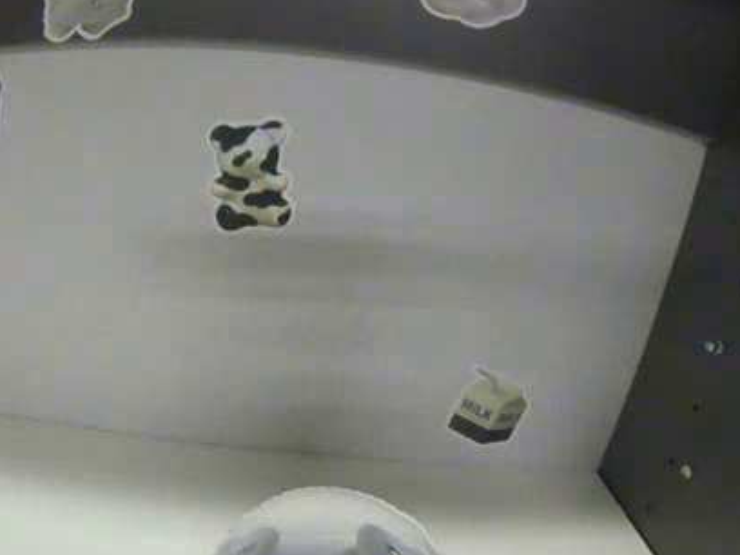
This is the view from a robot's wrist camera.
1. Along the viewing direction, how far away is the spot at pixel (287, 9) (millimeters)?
212 mm.
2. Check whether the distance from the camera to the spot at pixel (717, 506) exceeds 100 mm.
Yep.
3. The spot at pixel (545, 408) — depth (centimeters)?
27.8 cm.
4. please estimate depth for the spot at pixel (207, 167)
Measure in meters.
0.232 m.
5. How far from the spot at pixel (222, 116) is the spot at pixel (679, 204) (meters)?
0.210 m.
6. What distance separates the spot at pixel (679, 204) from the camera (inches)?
9.7 in.
